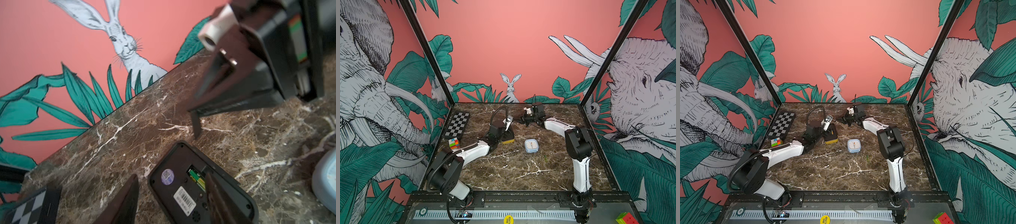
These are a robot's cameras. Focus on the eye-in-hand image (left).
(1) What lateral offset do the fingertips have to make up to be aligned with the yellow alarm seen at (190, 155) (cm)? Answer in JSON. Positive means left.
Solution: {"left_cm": -3.5}
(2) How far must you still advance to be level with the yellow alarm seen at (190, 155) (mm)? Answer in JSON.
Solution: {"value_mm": 101}
